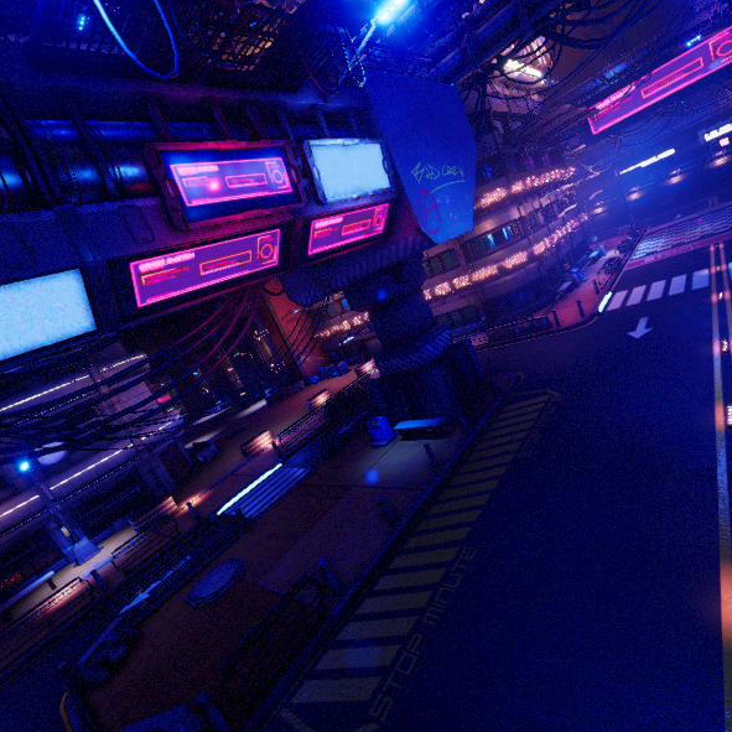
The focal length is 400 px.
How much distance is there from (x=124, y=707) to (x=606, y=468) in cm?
1412

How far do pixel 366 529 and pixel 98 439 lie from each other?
821 centimetres

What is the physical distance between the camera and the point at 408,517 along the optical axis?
40.9 ft

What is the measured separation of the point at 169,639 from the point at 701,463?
1553 centimetres

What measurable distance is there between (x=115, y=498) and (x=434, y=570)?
22251mm

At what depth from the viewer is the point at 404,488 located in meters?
14.2

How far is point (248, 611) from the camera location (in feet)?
37.9

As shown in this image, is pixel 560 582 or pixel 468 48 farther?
pixel 468 48

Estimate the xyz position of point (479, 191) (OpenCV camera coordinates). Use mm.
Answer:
(8162, -12412, 28223)

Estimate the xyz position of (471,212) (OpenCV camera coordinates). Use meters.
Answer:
(4.52, -6.54, 16.91)

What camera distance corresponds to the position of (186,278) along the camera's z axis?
8.89m

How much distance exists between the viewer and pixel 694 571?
7187 mm

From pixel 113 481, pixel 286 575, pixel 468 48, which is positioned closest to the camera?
pixel 286 575

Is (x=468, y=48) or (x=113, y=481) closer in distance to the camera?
(x=468, y=48)

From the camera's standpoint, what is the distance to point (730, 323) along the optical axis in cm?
1550

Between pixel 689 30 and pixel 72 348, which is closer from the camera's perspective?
pixel 72 348

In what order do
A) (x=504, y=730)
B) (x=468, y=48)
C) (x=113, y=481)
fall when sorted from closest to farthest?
(x=504, y=730) < (x=468, y=48) < (x=113, y=481)

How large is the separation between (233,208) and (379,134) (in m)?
7.09

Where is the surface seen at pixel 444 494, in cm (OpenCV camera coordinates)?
(262, 431, 1308)

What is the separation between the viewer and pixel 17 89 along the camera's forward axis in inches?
269

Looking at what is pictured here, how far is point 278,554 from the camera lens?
45.1ft

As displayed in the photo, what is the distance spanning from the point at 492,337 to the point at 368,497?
16.8m

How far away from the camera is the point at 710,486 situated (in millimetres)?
8787
